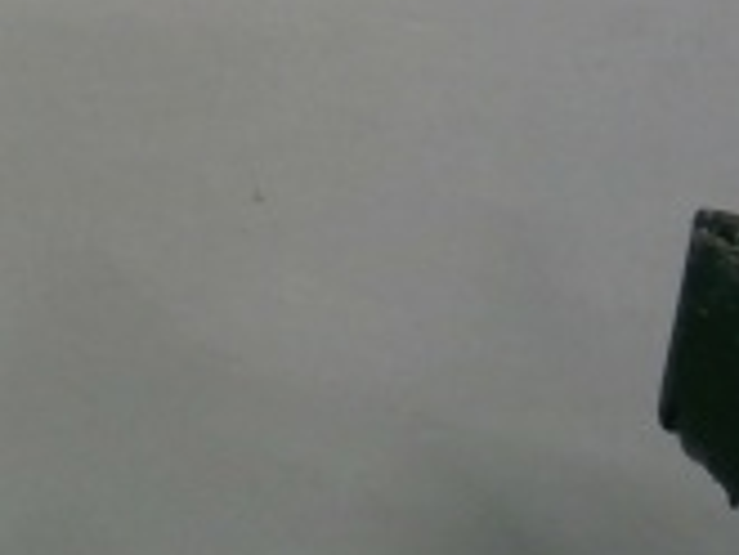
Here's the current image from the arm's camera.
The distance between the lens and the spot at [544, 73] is 0.16 metres.
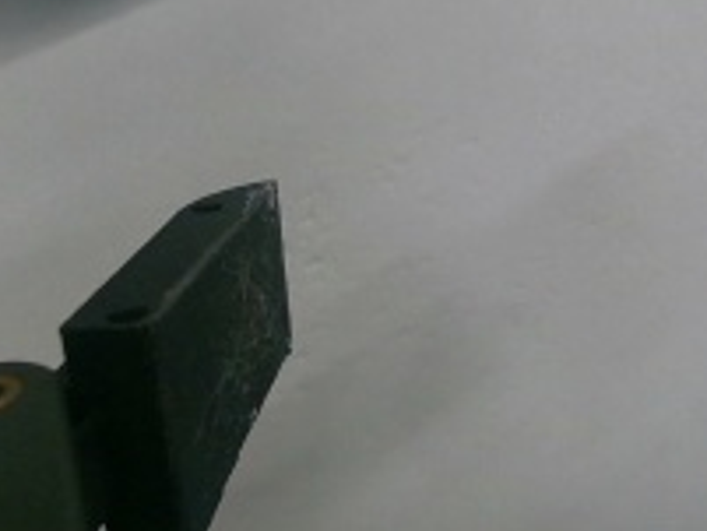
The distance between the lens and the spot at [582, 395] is 0.14 metres.
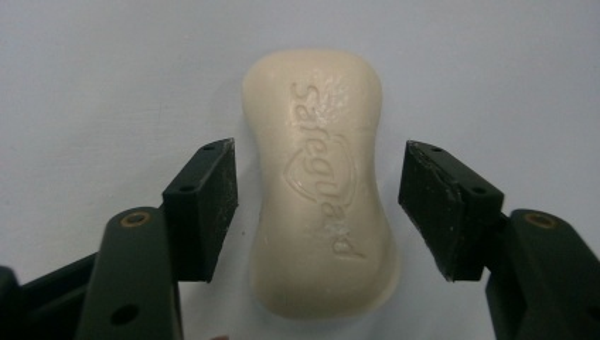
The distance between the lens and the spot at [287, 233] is 0.10 metres.
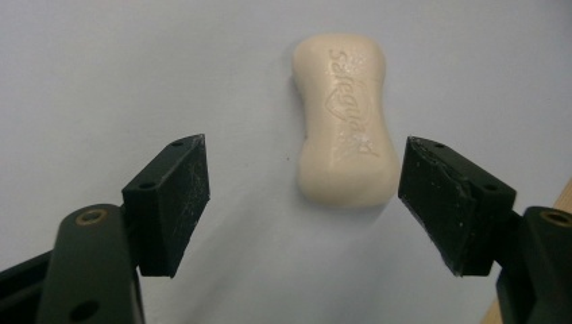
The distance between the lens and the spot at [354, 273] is 0.15 metres.
